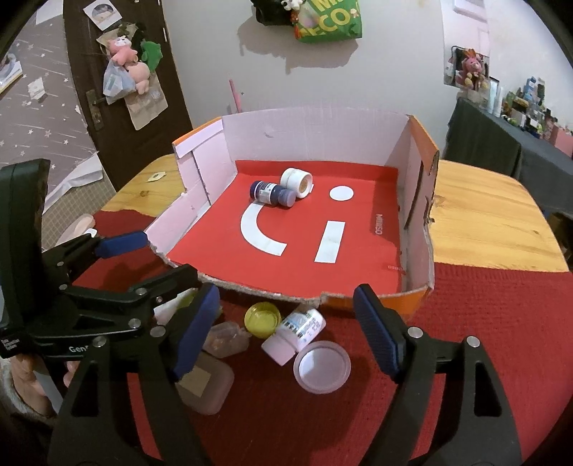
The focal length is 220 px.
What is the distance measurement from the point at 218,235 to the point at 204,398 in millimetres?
183

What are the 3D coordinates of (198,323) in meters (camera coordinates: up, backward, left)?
(-0.040, -0.082, 0.036)

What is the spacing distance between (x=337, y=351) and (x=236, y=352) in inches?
3.10

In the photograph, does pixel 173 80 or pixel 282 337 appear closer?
pixel 282 337

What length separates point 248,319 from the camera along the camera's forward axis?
0.553ft

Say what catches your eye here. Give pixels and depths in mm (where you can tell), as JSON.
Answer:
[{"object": "white bottle", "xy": [295, 332], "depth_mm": 142}, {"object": "red cloth", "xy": [466, 323]}, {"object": "yellow cap", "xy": [262, 317], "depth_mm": 171}, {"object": "round pink lid", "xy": [321, 366], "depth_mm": 137}]

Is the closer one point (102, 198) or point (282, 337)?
point (282, 337)

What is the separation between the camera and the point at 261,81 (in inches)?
42.89

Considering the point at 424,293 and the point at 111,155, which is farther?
the point at 111,155

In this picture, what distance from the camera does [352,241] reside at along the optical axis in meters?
0.22

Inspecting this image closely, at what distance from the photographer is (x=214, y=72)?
3.657ft

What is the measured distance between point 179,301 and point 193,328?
5.02 inches

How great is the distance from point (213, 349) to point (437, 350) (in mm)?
150

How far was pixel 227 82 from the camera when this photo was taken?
45.20 inches

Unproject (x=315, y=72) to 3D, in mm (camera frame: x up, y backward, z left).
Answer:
(845, -963, -170)

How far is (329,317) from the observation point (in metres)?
0.17

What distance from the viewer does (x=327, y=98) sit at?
1049mm

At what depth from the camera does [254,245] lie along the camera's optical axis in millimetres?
235
